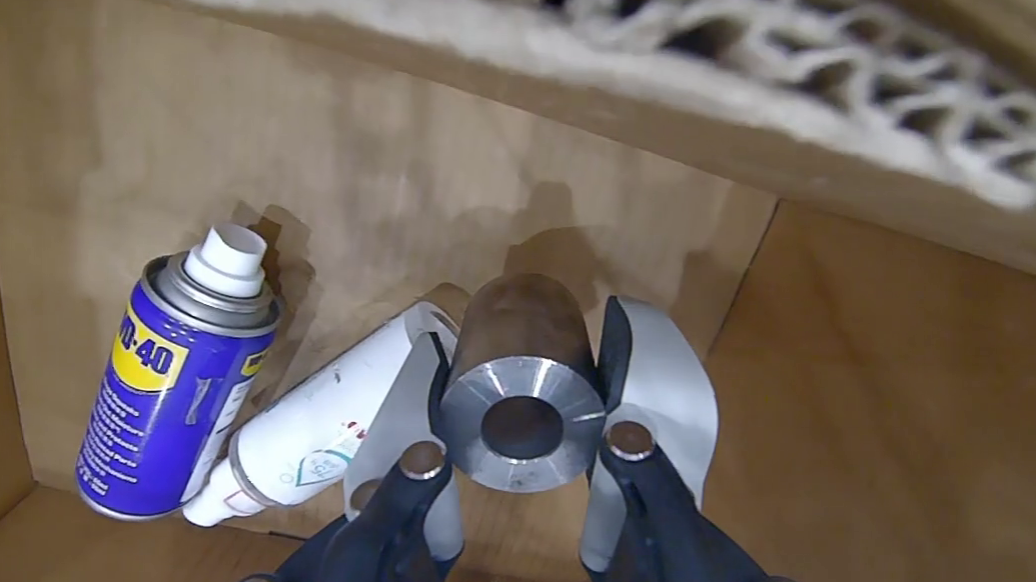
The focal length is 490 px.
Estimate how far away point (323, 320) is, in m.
0.189
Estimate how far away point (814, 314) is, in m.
0.156
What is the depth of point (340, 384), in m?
0.164
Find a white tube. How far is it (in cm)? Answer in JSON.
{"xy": [315, 426], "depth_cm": 16.4}
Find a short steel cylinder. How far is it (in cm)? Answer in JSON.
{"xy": [528, 406], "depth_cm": 10.3}
